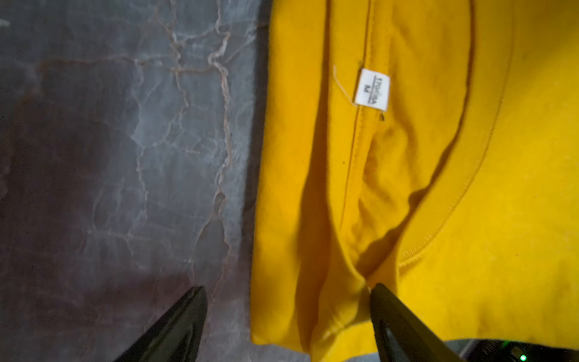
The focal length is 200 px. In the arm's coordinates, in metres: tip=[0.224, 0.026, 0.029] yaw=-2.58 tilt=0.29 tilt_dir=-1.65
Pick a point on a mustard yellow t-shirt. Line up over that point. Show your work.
Mustard yellow t-shirt: pixel (425, 198)
Where the gripper would land: (286, 285)
Error right in the image ≈ 0.075 m
Error up in the image ≈ 0.037 m
Image right, in the arm's axes = (cos(yaw), sin(yaw)) = (cos(-2.58), sin(-2.58)) = (-0.846, -0.533)
Image up, in the arm's axes = (-sin(yaw), cos(yaw)) = (0.533, -0.846)
Move = error right * image right + error up * image up = 0.075 * (-0.846, -0.533) + 0.037 * (0.533, -0.846) = (-0.044, -0.071) m
Target = tip + move = (0.224, 0.026) + (-0.044, -0.071) = (0.180, -0.045) m
Length of the move = sqrt((-0.044)^2 + (-0.071)^2) = 0.084 m
Lined up to begin with (within 0.02 m)? 0.084 >= 0.02, so no
